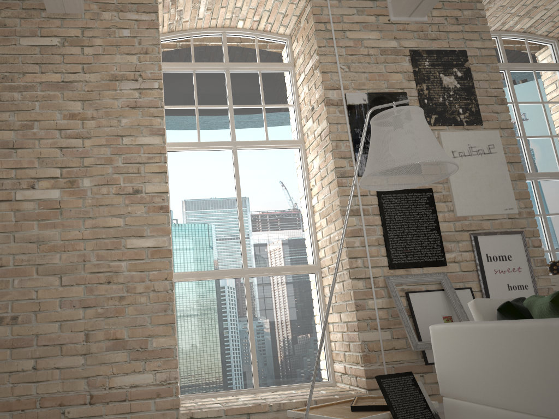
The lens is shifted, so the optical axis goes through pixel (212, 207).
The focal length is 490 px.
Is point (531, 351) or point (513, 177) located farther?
point (513, 177)

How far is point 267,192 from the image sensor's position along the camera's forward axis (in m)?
4.78

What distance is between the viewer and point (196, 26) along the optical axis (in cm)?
505

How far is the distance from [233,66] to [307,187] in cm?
148

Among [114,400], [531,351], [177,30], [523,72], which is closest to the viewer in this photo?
[531,351]

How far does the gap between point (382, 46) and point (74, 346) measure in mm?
3752

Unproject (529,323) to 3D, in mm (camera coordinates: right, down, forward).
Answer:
(1366, 501, 2098)

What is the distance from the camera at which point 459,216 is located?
421 cm

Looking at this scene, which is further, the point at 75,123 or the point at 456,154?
the point at 456,154

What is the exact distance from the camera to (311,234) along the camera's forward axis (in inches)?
185

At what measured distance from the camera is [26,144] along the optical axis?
388 centimetres

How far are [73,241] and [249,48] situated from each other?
2820 millimetres

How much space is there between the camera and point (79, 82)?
4084mm

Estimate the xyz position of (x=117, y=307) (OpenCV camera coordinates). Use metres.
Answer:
(-0.71, 0.76, 3.65)

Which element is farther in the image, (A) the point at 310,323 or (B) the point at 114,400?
(A) the point at 310,323

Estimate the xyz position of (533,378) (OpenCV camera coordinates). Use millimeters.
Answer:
(1369, 733, 2075)

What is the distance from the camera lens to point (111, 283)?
12.1 ft

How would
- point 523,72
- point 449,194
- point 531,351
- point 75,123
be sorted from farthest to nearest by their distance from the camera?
point 523,72 → point 449,194 → point 75,123 → point 531,351

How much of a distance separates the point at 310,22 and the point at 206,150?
1558 millimetres

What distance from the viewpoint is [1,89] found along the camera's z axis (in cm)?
397

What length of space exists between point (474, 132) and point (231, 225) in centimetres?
236

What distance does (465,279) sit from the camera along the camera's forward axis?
407 centimetres

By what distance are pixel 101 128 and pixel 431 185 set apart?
2879 mm
